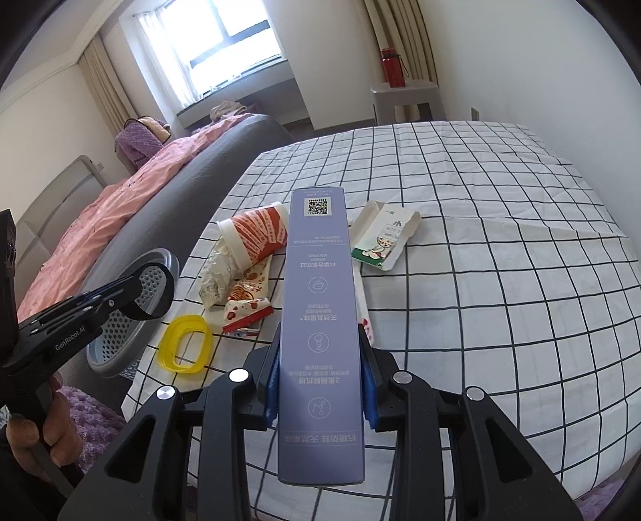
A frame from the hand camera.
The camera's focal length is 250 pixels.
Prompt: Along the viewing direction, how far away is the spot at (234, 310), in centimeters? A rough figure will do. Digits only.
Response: 21

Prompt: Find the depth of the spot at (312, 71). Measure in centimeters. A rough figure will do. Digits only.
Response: 146

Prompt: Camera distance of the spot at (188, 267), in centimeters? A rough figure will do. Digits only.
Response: 34

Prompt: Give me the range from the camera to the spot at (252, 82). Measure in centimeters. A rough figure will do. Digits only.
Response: 172

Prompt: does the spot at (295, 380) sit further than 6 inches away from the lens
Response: no

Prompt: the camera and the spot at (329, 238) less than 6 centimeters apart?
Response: no

